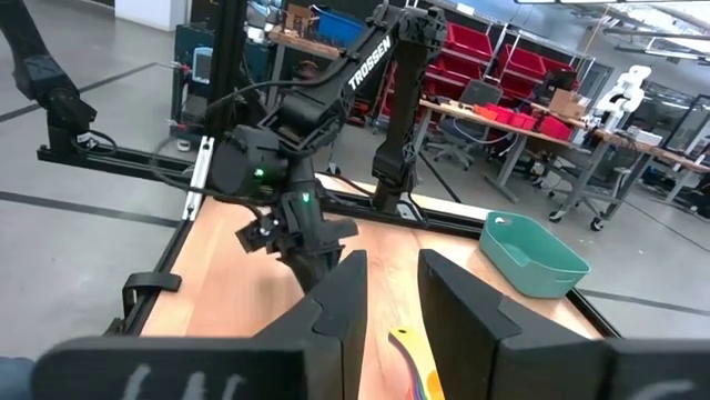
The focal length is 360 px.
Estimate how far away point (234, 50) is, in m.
0.562
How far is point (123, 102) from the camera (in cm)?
305.8
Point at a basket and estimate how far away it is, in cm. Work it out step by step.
Location: (544, 268)
Endpoints: (486, 221), (568, 290)
Size in the image = sqrt((568 - 486)**2 + (290 - 221)**2) = 107 px
True size ~ 20.3 cm
Distance = focal length * true size / size in the image = 360 * 20.3 / 107 = 68.3 cm
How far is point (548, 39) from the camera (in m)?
4.860
